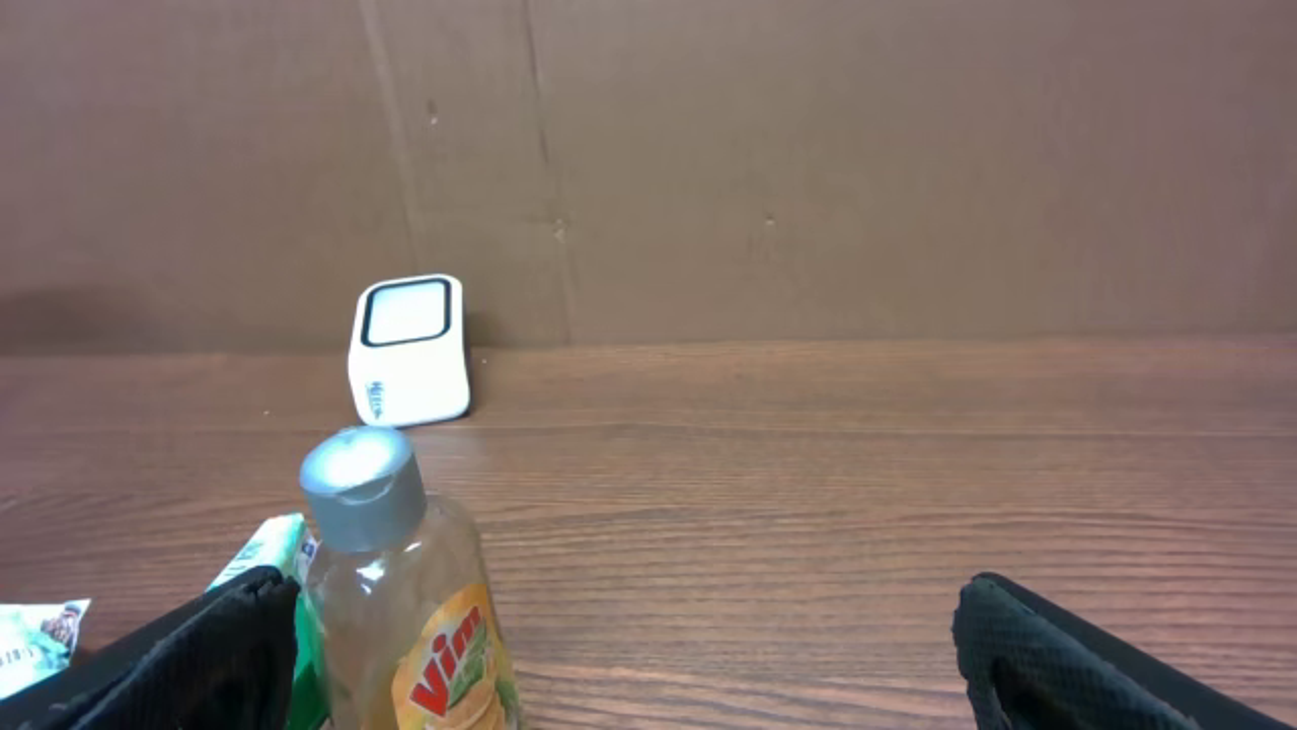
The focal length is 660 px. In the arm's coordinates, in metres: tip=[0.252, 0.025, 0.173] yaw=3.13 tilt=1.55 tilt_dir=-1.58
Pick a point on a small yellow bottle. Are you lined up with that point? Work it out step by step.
Small yellow bottle: pixel (398, 591)
Spot straight below the gripper: below the image
Offset right in the image ≈ -0.075 m
Offset up in the image ≈ 0.070 m
Image right, in the arm's axes = (cos(yaw), sin(yaw)) = (cos(3.13), sin(3.13)) = (-1.000, 0.012)
Image up, in the arm's axes = (-sin(yaw), cos(yaw)) = (-0.012, -1.000)
Move = offset right * image right + offset up * image up = -0.075 * (-1.000, 0.012) + 0.070 * (-0.012, -1.000) = (0.074, -0.071) m
Goal = tip + move = (0.252, 0.025) + (0.074, -0.071) = (0.326, -0.046) m
Length of the move = sqrt(0.074^2 + (-0.071)^2) = 0.103 m
Lined up (within 0.02 m)? 0.103 >= 0.02, so no
